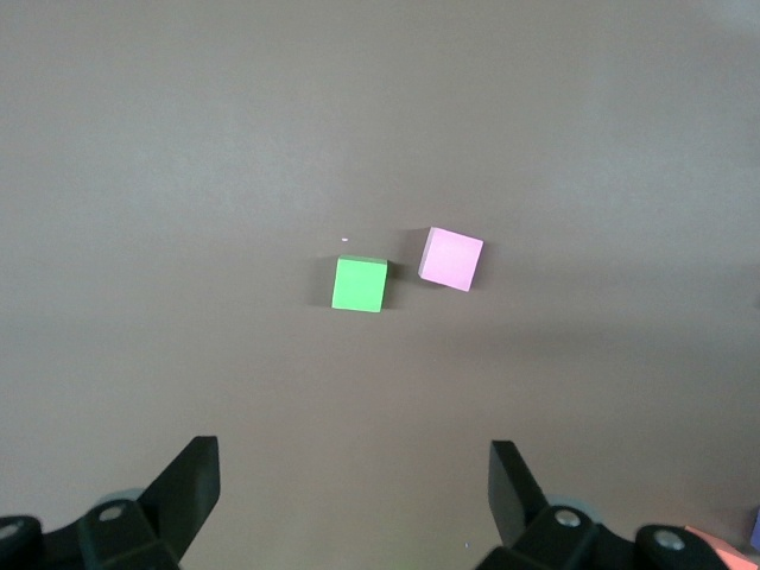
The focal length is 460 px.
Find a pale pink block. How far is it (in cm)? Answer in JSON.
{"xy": [449, 255], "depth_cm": 54.5}
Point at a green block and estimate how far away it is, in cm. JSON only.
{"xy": [360, 276], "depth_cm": 55.1}
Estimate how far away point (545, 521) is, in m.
0.105
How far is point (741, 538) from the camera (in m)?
0.666
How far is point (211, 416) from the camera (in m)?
0.641
